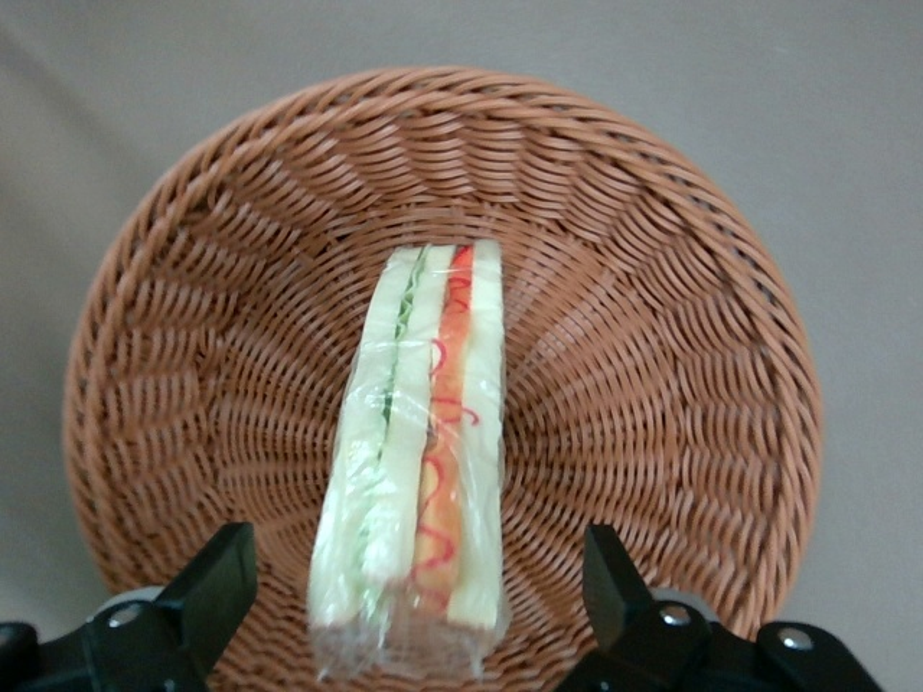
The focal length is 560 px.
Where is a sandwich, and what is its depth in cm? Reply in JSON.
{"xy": [418, 462], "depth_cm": 16.4}
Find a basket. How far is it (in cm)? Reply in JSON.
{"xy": [173, 361], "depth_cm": 24.2}
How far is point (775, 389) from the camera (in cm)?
20.6
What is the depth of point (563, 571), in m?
0.264
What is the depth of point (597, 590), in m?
0.130
